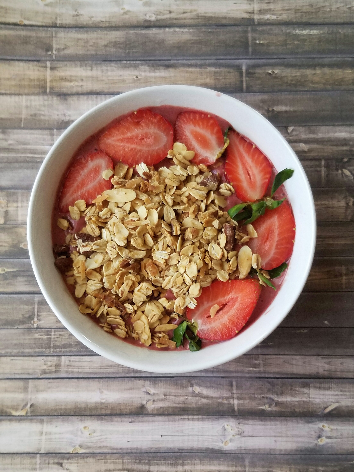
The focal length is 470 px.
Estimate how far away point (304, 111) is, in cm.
29.3
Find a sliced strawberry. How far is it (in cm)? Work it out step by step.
Pixel: (229, 309)
Edge pixels: (197, 331), (257, 281)
Span in the image = sqrt((257 - 197)^2 + (331 - 281)^2) = 78 px
Actual span ≈ 4.3 cm
Depth = focal length * actual span / span in the image = 470 * 4.3 / 78 = 25.9 cm
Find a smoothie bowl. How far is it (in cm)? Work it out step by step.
Pixel: (172, 229)
Edge pixels: (49, 302), (292, 154)
Span in the image = sqrt((292 - 49)^2 + (302 - 154)^2) = 285 px
Actual span ≈ 15.7 cm
Depth = focal length * actual span / span in the image = 470 * 15.7 / 285 = 25.9 cm
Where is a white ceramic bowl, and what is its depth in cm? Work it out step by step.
Pixel: (48, 194)
Edge pixels: (53, 309), (287, 144)
Span in the image = sqrt((287 - 53)^2 + (309 - 144)^2) = 286 px
Actual span ≈ 15.4 cm
Depth = focal length * actual span / span in the image = 470 * 15.4 / 286 = 25.3 cm
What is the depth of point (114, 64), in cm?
29.6
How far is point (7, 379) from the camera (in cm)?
29.4
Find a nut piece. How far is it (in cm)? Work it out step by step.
Pixel: (119, 195)
Edge pixels: (102, 195), (136, 195)
Span in the image = 136 - 102 = 34 px
Actual span ≈ 1.9 cm
Depth = focal length * actual span / span in the image = 470 * 1.9 / 34 = 26.3 cm
